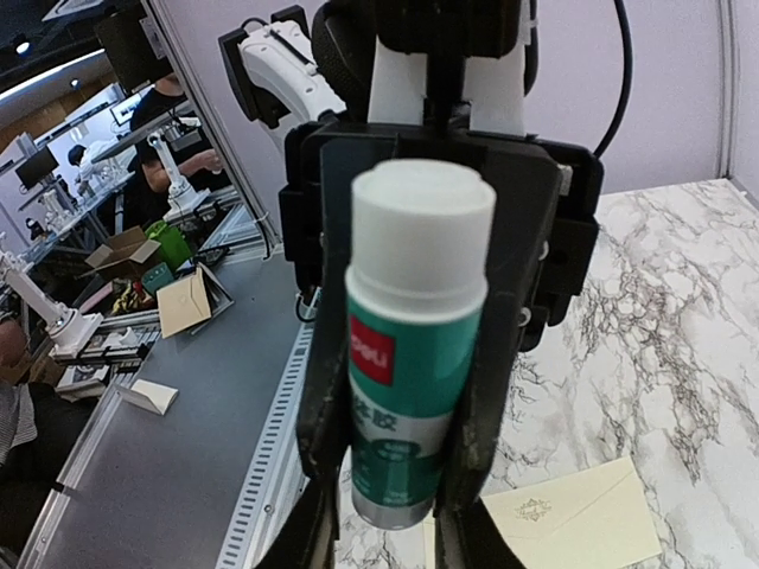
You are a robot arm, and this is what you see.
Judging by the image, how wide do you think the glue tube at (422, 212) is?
about 1.8cm
